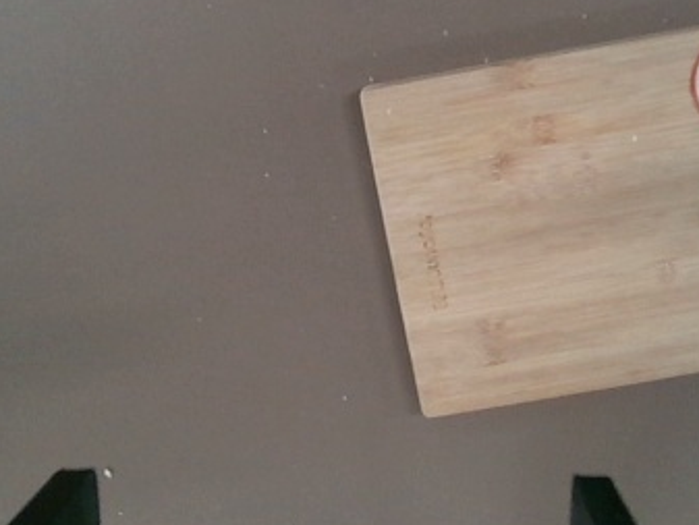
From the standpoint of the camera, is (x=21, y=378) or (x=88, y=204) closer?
(x=88, y=204)

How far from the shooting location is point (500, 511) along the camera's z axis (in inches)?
24.32

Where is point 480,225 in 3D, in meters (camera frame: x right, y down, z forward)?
(0.086, -0.025, 0.520)

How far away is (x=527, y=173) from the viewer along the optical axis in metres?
0.505

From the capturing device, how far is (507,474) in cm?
60.5

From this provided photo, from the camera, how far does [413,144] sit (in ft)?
1.644

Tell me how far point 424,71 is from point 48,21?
234 mm

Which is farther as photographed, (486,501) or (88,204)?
(486,501)

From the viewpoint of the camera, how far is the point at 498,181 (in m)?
0.508

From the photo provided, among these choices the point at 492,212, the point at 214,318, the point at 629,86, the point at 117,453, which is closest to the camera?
the point at 629,86

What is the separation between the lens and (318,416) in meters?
0.592

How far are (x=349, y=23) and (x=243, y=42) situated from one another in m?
0.067

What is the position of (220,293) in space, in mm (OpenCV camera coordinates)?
(-87, 20, 559)

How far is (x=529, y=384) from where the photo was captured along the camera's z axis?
56.3 centimetres

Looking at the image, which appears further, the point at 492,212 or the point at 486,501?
the point at 486,501

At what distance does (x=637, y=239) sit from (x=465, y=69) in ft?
0.529

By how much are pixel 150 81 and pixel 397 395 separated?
27.4 centimetres

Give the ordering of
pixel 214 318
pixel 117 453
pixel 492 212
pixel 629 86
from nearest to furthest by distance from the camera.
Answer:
1. pixel 629 86
2. pixel 492 212
3. pixel 214 318
4. pixel 117 453

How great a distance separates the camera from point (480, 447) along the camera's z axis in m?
0.597

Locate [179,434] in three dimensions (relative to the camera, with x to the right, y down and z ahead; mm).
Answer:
(-123, 124, 602)

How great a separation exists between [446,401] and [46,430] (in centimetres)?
29.1

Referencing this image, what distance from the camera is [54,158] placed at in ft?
1.730

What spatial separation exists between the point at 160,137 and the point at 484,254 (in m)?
0.223
